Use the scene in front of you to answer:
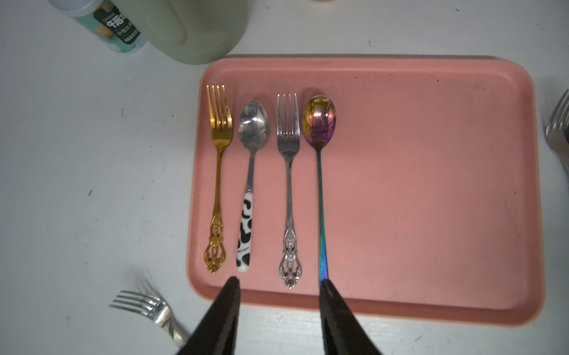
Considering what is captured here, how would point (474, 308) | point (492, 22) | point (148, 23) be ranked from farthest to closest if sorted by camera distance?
point (492, 22) > point (474, 308) > point (148, 23)

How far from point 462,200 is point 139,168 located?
389 mm

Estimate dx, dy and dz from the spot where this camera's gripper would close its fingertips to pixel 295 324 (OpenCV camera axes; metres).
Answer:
(0.016, 0.112, 0.134)

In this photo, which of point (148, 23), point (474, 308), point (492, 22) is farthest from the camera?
point (492, 22)

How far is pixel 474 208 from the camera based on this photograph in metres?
0.225

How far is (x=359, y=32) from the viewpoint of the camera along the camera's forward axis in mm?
250

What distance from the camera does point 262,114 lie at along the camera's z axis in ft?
0.762

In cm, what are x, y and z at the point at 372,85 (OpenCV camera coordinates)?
(11.0, -10.0, 24.1)

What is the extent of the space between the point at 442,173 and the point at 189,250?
0.303m

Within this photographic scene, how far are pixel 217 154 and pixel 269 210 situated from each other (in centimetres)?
9.2

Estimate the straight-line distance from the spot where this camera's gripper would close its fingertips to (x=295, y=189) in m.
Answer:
0.147

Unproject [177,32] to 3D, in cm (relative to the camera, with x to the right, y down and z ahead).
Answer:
(-10.1, -12.9, 19.4)

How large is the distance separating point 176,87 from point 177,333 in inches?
11.15

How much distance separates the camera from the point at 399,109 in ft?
0.779

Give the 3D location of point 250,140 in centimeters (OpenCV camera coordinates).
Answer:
(-3.7, -3.8, 23.8)

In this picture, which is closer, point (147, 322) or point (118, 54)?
point (147, 322)

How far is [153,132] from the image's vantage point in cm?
25.6

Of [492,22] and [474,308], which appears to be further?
[492,22]

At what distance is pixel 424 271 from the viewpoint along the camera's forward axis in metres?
0.223

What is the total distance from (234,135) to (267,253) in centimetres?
14.0

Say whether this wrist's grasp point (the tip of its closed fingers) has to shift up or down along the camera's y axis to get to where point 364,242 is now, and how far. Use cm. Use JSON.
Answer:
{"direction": "down", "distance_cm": 2.4}

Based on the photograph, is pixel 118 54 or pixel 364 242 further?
pixel 118 54

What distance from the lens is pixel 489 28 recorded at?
24.1 centimetres

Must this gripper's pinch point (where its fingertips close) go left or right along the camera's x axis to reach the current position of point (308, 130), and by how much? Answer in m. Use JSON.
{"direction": "right", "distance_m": 0.031}

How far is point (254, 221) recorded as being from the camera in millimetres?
238

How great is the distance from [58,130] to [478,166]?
52.7 cm

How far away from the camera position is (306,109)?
23.1 centimetres
